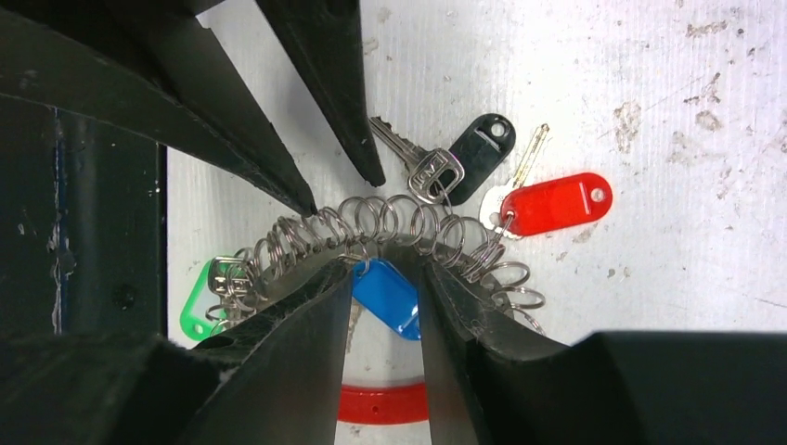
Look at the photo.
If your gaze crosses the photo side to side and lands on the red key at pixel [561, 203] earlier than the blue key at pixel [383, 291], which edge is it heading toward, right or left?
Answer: left
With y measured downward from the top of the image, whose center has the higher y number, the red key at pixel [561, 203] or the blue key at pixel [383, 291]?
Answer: the blue key
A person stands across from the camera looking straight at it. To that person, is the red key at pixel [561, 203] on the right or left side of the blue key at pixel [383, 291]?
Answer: left
